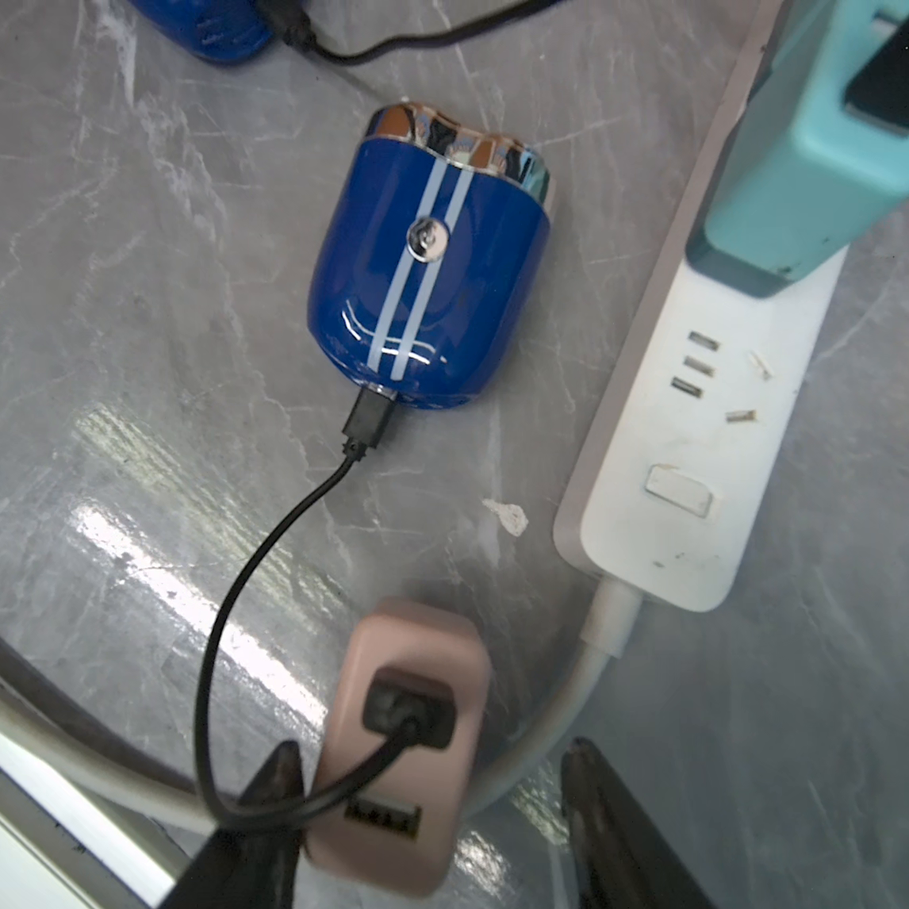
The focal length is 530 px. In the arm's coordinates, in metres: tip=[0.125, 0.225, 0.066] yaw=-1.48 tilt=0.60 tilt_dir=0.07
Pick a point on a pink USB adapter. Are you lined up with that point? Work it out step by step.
Pink USB adapter: pixel (431, 781)
Spot straight below the gripper: (438, 769)
Gap right in the picture ≈ -0.001 m
Gap up in the picture ≈ -0.002 m
Picture right, in the arm's axes = (cos(yaw), sin(yaw)) = (cos(-1.48), sin(-1.48)) = (0.091, -0.996)
Picture up, in the arm's axes = (-sin(yaw), cos(yaw)) = (0.996, 0.091)
Move = gap right × picture right + gap up × picture up = -0.001 × (0.091, -0.996) + (-0.002) × (0.996, 0.091) = (-0.002, 0.001) m
New position = tip + move = (0.125, 0.225) + (-0.002, 0.001) = (0.123, 0.226) m
Distance to move = √((-0.002)² + 0.001²) = 0.002 m
Lined up (within 0.02 m)? 0.002 < 0.02, so yes
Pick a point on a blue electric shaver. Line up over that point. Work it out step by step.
Blue electric shaver: pixel (427, 264)
Spot straight below the gripper: (438, 769)
Gap right in the picture ≈ -0.003 m
Gap up in the picture ≈ 0.101 m
Picture right, in the arm's axes = (cos(yaw), sin(yaw)) = (cos(-1.48), sin(-1.48)) = (0.091, -0.996)
Picture up, in the arm's axes = (-sin(yaw), cos(yaw)) = (0.996, 0.091)
Move = gap right × picture right + gap up × picture up = -0.003 × (0.091, -0.996) + 0.101 × (0.996, 0.091) = (0.100, 0.012) m
New position = tip + move = (0.125, 0.225) + (0.100, 0.012) = (0.225, 0.237) m
Distance to move = √(0.100² + 0.012²) = 0.101 m
Lined up already (within 0.02 m)? 0.101 ≥ 0.02, so no
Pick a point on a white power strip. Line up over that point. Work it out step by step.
White power strip: pixel (679, 429)
Spot straight below the gripper: (438, 769)
Gap right in the picture ≈ 0.061 m
Gap up in the picture ≈ 0.065 m
Picture right, in the arm's axes = (cos(yaw), sin(yaw)) = (cos(-1.48), sin(-1.48)) = (0.091, -0.996)
Picture up, in the arm's axes = (-sin(yaw), cos(yaw)) = (0.996, 0.091)
Move = gap right × picture right + gap up × picture up = 0.061 × (0.091, -0.996) + 0.065 × (0.996, 0.091) = (0.070, -0.055) m
New position = tip + move = (0.125, 0.225) + (0.070, -0.055) = (0.195, 0.170) m
Distance to move = √(0.070² + (-0.055)²) = 0.089 m
Lined up already (within 0.02 m)? 0.089 ≥ 0.02, so no
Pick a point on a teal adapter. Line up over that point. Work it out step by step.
Teal adapter: pixel (820, 166)
Spot straight below the gripper: (438, 769)
Gap right in the picture ≈ 0.069 m
Gap up in the picture ≈ 0.101 m
Picture right, in the arm's axes = (cos(yaw), sin(yaw)) = (cos(-1.48), sin(-1.48)) = (0.091, -0.996)
Picture up, in the arm's axes = (-sin(yaw), cos(yaw)) = (0.996, 0.091)
Move = gap right × picture right + gap up × picture up = 0.069 × (0.091, -0.996) + 0.101 × (0.996, 0.091) = (0.107, -0.060) m
New position = tip + move = (0.125, 0.225) + (0.107, -0.060) = (0.232, 0.165) m
Distance to move = √(0.107² + (-0.060)²) = 0.123 m
Lined up already (within 0.02 m)? 0.123 ≥ 0.02, so no
